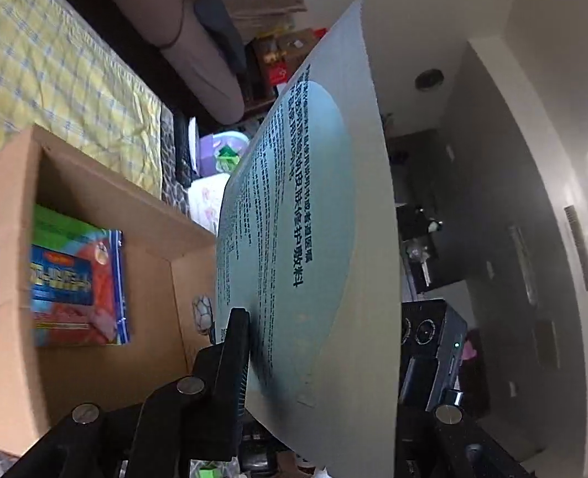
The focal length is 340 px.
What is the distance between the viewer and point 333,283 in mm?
76

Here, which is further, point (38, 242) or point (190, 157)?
point (190, 157)

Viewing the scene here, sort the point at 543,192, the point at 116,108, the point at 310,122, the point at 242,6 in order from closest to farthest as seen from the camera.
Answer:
the point at 310,122 < the point at 116,108 < the point at 242,6 < the point at 543,192

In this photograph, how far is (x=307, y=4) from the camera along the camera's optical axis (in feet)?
5.83

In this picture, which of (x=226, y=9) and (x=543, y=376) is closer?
(x=226, y=9)

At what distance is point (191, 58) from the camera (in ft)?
3.41

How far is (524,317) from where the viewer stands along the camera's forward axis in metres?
2.82

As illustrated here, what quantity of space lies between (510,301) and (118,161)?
3.74m

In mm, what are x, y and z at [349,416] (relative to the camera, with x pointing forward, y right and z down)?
(64, 12, 37)

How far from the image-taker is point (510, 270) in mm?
2953

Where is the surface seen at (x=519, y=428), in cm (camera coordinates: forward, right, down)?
(304.7, 282.5, 230.5)

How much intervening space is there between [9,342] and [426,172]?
4390 millimetres

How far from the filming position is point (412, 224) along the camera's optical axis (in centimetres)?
225.3

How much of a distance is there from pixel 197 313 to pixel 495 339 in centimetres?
417.7

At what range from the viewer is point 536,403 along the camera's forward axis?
2.68 metres

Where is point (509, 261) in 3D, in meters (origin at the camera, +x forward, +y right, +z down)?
(2.931, 2.167, 0.231)

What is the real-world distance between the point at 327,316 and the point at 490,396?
5137 mm

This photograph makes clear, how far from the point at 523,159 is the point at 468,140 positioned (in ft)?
2.86

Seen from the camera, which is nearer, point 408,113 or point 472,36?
point 472,36

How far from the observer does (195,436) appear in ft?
0.22

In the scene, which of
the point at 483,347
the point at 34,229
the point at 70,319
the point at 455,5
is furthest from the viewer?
the point at 483,347

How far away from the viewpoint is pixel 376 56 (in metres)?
2.38

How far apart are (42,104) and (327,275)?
14.51 inches
